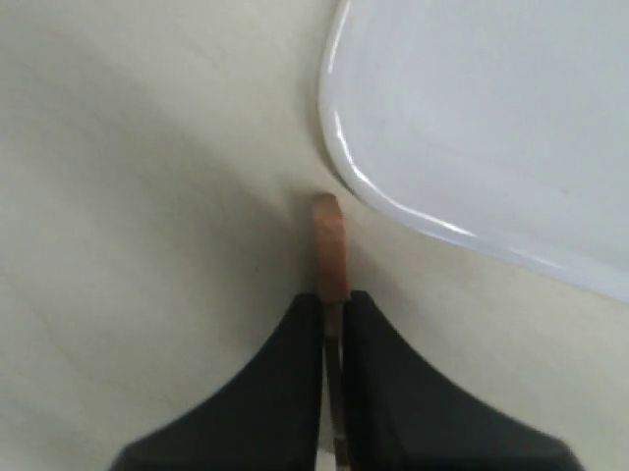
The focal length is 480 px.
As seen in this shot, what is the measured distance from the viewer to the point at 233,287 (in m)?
0.122

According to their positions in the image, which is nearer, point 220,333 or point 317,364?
point 317,364

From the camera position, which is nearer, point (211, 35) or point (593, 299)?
point (211, 35)

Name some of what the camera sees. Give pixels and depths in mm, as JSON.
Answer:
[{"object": "stick", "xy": [330, 239], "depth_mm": 119}, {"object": "tray", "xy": [347, 172], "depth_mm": 113}]

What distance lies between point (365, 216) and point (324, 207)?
0.43 inches

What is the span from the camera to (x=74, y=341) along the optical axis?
0.122 meters

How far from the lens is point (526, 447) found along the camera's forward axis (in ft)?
0.176

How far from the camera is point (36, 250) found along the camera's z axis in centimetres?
11.6

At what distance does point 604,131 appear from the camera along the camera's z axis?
12.0cm

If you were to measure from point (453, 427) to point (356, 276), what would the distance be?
6.5cm

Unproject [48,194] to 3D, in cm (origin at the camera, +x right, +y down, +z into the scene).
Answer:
(-6.1, -0.5, 11.3)

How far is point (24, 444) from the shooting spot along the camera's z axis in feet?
0.415

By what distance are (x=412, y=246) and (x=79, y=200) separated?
8.1 centimetres

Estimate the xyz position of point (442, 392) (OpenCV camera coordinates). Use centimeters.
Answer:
(1.9, 2.6, 7.2)

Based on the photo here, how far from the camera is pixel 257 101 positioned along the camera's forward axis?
4.44 inches

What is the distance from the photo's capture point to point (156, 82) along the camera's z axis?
110mm

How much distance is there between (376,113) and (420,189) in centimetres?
2.1
